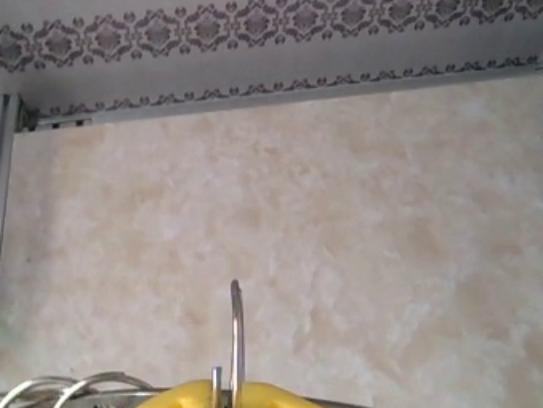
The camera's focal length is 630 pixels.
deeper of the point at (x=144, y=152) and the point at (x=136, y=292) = point at (x=144, y=152)
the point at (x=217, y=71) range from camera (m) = 0.806
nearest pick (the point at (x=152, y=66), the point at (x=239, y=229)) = point at (x=239, y=229)
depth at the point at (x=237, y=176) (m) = 0.704
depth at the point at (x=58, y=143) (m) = 0.727
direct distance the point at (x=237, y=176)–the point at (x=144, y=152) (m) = 0.114
